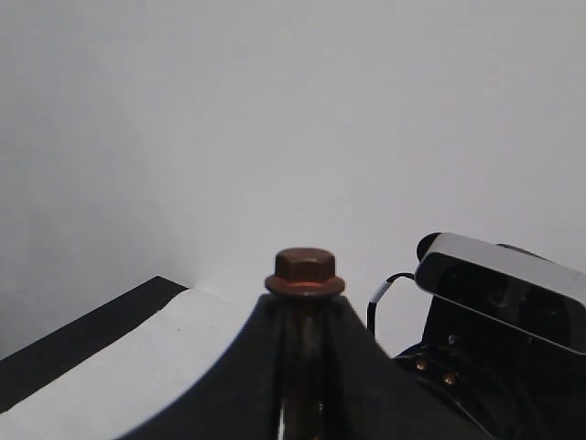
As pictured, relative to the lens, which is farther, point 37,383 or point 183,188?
point 183,188

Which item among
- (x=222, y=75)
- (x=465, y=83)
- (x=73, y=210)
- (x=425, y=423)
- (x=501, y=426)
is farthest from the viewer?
(x=73, y=210)

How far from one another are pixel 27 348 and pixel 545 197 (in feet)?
2.13

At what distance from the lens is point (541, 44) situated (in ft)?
1.56

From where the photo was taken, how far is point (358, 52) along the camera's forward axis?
549 millimetres

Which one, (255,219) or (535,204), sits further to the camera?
(255,219)

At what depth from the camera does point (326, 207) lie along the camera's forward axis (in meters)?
0.63

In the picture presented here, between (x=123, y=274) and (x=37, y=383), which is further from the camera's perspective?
(x=123, y=274)

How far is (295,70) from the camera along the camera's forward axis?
587mm

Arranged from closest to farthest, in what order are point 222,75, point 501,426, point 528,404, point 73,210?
point 501,426 < point 528,404 < point 222,75 < point 73,210

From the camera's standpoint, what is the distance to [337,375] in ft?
0.28

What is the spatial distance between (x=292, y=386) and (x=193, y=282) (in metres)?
0.68

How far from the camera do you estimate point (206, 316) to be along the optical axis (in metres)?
0.71

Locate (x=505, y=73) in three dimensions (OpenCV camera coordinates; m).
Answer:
(0.230, -0.137, 0.495)

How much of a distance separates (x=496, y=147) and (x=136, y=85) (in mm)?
511

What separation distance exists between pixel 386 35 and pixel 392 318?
0.40 metres

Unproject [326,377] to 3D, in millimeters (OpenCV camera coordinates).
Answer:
(7, 39, 99)

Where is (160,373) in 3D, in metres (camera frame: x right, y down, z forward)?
(-0.175, 0.228, 0.600)

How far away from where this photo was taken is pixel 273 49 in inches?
23.25

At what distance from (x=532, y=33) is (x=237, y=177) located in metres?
0.41

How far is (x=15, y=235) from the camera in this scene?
87.6 cm

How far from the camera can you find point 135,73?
2.241ft

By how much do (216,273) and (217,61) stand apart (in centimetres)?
33.2
